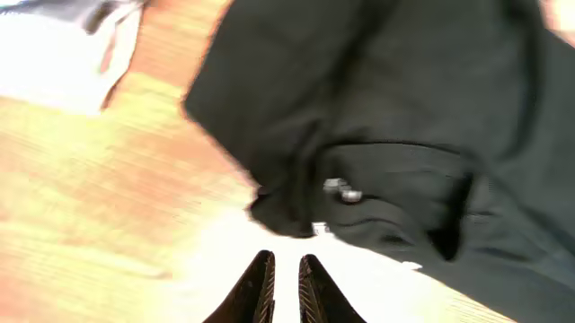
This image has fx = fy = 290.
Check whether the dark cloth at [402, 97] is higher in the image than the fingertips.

yes

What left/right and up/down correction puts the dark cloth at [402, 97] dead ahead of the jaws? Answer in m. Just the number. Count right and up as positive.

(0.075, 0.027)

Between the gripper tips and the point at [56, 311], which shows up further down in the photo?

the point at [56, 311]

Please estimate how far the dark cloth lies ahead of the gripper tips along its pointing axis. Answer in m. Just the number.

0.119

